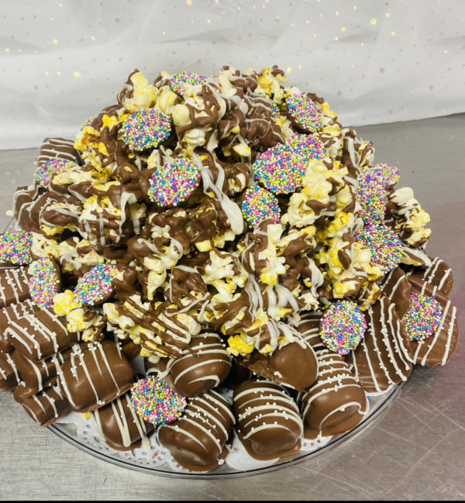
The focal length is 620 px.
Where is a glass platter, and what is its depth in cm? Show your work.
Location: (240, 459)
Opposite edges: (57, 435), (380, 416)
Size in pixels = sqrt((380 - 57)^2 + (435 - 416)^2) = 324 px
Real size ≈ 25.7 cm
Depth = focal length * real size / size in pixels = 620 * 25.7 / 324 = 49.2 cm
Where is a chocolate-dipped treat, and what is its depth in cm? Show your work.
Location: (382, 349)
Opposite edges: (377, 392), (387, 298)
Size in pixels = sqrt((387 - 377)^2 + (392 - 298)^2) = 95 px
Real size ≈ 8.0 cm
Depth = focal length * real size / size in pixels = 620 * 8.0 / 95 = 52.2 cm
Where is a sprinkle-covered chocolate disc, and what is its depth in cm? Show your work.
Location: (156, 401)
Opposite edges: (132, 387), (180, 414)
Size in pixels = sqrt((180 - 132)^2 + (414 - 387)^2) = 55 px
Real size ≈ 4.4 cm
Depth = focal length * real size / size in pixels = 620 * 4.4 / 55 = 49.6 cm
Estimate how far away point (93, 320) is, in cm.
50.3
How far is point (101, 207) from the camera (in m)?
0.484
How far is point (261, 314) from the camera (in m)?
0.473
